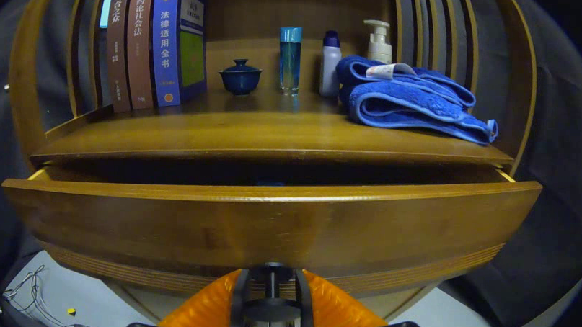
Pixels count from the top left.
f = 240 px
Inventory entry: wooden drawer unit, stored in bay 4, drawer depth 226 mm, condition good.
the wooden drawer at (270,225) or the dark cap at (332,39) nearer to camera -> The wooden drawer
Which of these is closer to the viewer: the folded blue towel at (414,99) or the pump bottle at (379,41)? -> The folded blue towel
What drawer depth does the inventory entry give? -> The entry gives a drawer depth of 226 mm.
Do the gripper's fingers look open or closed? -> Closed, or nearly so
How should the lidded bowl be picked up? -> Gently, keeping the lid on
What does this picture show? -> A gripper with orange fingers is in front of a partly open wooden drawer, with books, a lidded bowl, bottles and a blue cloth on the shelf above it.
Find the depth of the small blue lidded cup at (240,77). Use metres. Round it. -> ~0.36 metres
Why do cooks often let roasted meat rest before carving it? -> Resting helps the meat hold on to its juices when it is cut.
